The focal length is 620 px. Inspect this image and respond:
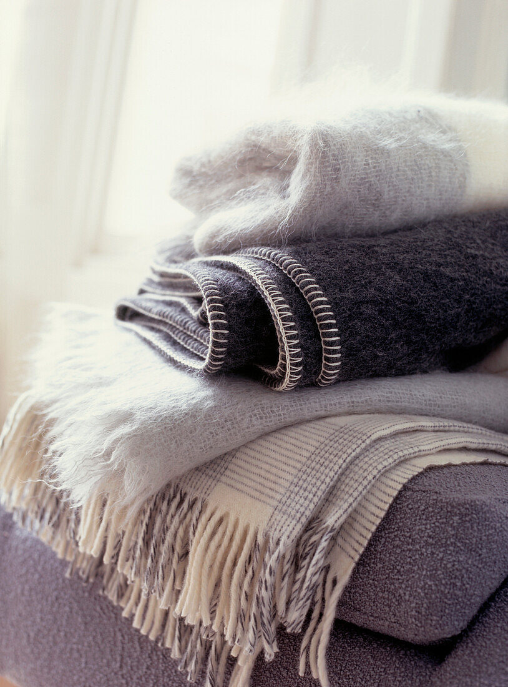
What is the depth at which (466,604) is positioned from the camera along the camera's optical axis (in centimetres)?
33

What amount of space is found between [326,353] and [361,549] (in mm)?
121

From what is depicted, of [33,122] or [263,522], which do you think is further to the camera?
[33,122]

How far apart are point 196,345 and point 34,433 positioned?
16 centimetres

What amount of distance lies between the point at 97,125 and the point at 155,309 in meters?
0.92

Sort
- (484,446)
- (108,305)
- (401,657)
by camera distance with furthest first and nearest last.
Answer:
(108,305)
(484,446)
(401,657)

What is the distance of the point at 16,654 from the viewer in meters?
0.57

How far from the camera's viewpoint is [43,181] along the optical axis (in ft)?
4.15

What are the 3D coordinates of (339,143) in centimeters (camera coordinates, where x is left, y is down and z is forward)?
(-6, -15, 45)

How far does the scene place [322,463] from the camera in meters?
0.38

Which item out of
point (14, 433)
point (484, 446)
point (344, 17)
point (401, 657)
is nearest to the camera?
point (401, 657)

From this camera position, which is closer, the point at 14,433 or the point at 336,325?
the point at 336,325

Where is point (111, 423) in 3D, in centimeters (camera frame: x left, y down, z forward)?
(9, 5, 39)

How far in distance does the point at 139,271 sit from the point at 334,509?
34.5 inches

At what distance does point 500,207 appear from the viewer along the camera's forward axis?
22.5 inches

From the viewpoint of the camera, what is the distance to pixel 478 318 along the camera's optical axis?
0.49m

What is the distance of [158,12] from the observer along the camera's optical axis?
3.96 ft

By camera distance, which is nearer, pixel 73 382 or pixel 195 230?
pixel 73 382

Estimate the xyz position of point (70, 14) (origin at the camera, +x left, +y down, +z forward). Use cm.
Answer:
(36, -64, 121)

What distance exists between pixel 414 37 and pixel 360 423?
76 centimetres

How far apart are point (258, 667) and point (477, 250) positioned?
1.14 ft

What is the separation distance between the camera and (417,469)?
1.21 feet

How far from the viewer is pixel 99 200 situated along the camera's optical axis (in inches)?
53.2
